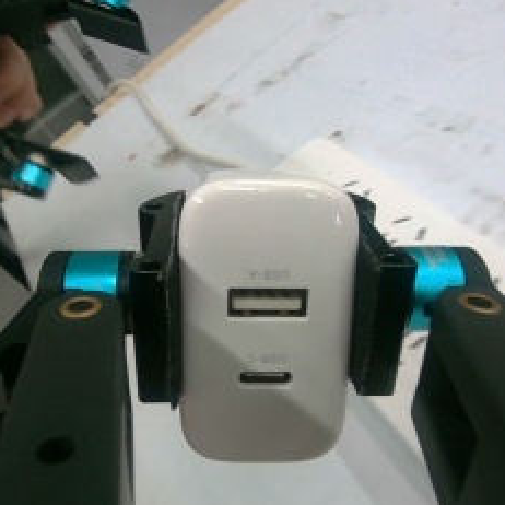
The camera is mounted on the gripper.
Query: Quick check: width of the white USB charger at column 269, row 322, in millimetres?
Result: 32 mm, roughly.
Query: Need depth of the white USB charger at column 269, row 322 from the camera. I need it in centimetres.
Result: I'd say 9.1 cm.
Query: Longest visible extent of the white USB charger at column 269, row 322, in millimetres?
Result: I make the white USB charger at column 269, row 322 about 57 mm.
